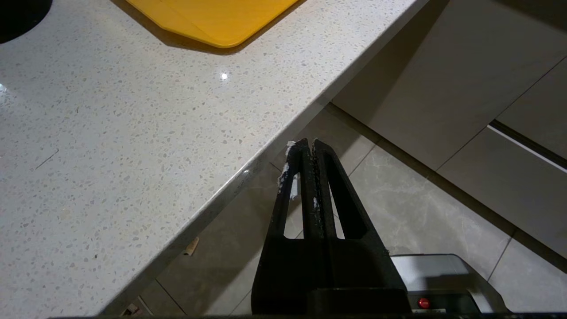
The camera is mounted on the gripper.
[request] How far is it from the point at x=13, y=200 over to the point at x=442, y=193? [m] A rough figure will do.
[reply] 1.25 meters
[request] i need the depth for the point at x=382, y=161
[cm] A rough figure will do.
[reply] 123 centimeters
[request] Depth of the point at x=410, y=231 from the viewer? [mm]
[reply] 1087 millimeters
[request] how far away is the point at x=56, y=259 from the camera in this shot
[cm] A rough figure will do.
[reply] 24 centimeters
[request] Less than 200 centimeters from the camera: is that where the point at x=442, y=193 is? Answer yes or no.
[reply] yes
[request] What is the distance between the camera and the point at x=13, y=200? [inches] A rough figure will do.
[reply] 10 inches
